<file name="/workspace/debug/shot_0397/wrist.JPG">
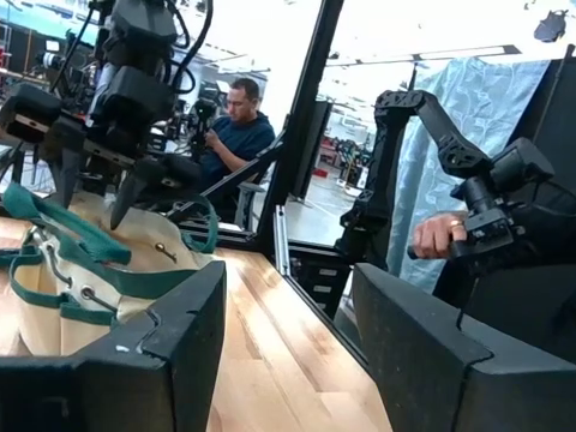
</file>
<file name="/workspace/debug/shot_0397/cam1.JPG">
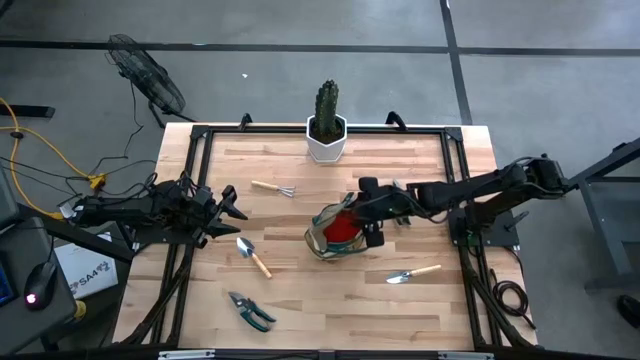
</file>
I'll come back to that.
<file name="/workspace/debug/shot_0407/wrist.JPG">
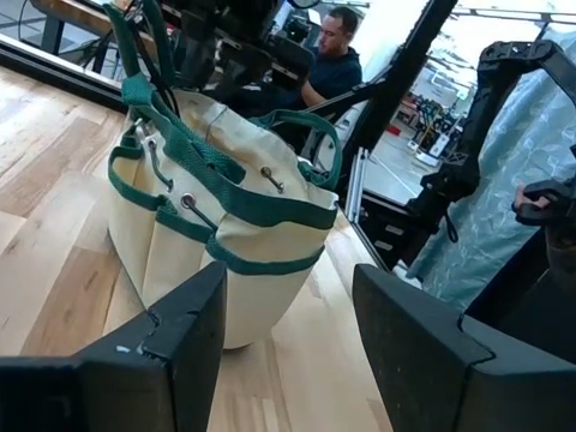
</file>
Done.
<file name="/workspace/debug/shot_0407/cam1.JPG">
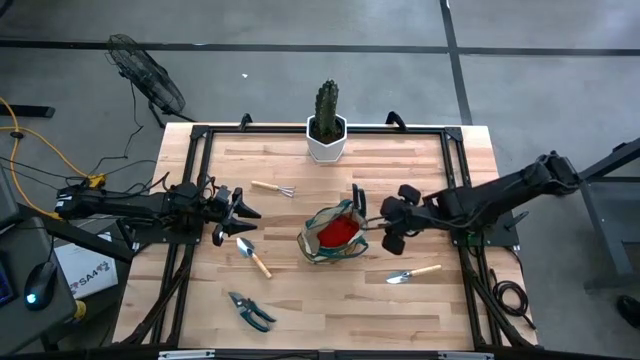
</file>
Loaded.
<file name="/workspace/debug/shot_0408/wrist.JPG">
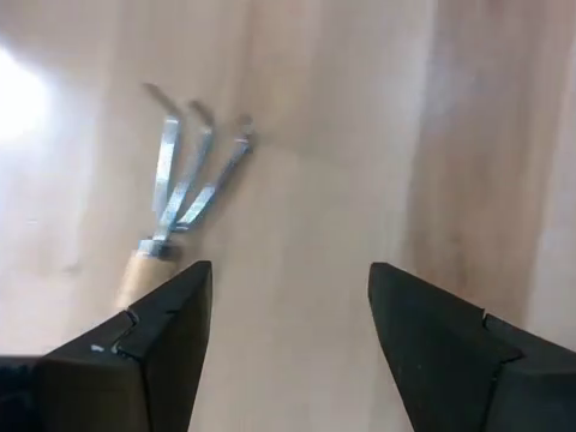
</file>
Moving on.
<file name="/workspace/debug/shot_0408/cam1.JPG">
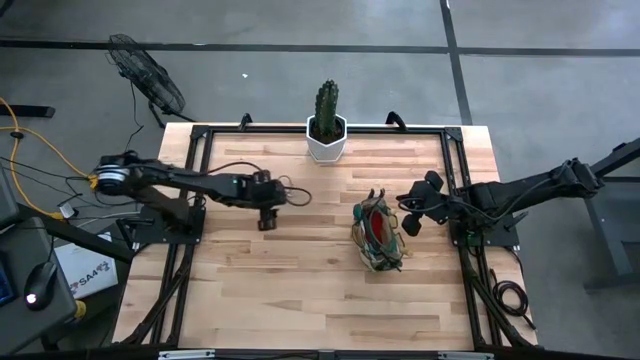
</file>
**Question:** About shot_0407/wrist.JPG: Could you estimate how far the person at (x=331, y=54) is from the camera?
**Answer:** 2.030 m

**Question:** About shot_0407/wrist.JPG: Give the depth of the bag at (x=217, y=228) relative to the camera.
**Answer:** 0.239 m

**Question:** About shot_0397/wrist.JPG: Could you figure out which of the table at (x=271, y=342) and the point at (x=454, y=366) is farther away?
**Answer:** the table at (x=271, y=342)

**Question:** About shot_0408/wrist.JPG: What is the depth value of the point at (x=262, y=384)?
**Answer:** 0.150 m

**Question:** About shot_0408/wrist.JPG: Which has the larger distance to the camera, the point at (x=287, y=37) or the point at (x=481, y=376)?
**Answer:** the point at (x=287, y=37)

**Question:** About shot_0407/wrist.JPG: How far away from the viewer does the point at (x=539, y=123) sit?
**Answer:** 1.954 m

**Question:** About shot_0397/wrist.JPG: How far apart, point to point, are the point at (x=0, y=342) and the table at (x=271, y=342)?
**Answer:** 0.297 m

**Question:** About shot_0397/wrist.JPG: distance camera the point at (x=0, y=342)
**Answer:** 0.336 m

